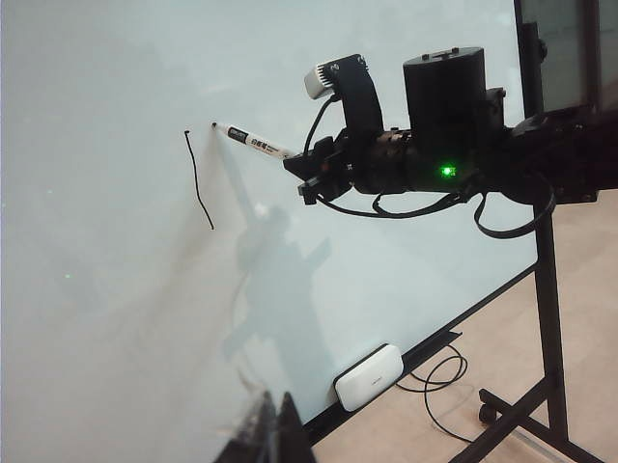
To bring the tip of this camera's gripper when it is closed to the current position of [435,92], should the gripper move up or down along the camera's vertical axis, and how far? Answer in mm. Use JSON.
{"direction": "up", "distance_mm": 145}

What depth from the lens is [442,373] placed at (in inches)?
65.03

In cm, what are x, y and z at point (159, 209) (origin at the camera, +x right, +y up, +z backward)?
(-19.0, 2.8, -52.8)

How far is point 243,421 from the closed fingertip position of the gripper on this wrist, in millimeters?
618

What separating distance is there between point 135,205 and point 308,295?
28.1cm

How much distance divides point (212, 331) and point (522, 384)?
1297mm

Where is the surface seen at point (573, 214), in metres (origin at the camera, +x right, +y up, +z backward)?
(1.407, 0.100, -2.425)

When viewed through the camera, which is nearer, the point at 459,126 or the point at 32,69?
the point at 459,126

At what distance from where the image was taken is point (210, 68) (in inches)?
20.58

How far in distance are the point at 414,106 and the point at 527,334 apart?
63.79 inches

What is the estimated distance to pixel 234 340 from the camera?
0.618 metres

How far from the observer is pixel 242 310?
61.3 cm

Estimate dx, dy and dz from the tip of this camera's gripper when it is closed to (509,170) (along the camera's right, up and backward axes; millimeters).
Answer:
(155, 85, -238)

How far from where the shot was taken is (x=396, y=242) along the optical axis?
0.732 m

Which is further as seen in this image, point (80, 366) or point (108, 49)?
point (80, 366)

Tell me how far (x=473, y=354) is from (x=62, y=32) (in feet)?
5.448

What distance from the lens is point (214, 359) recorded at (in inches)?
23.97

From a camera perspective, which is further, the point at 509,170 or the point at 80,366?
the point at 80,366

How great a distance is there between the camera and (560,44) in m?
2.773

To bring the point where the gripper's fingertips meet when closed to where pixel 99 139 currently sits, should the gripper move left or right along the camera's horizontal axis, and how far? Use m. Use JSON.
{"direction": "left", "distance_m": 0.228}

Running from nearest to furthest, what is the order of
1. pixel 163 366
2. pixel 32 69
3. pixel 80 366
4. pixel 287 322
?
pixel 32 69, pixel 80 366, pixel 163 366, pixel 287 322

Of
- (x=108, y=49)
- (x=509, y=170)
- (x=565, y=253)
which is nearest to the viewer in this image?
(x=509, y=170)

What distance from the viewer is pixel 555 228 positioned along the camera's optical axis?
2.350m

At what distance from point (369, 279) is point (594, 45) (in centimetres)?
281.0

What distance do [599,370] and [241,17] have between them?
1.562 meters

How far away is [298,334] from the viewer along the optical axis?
0.671m

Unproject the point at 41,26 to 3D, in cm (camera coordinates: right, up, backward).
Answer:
(-27.3, 20.4, -43.2)
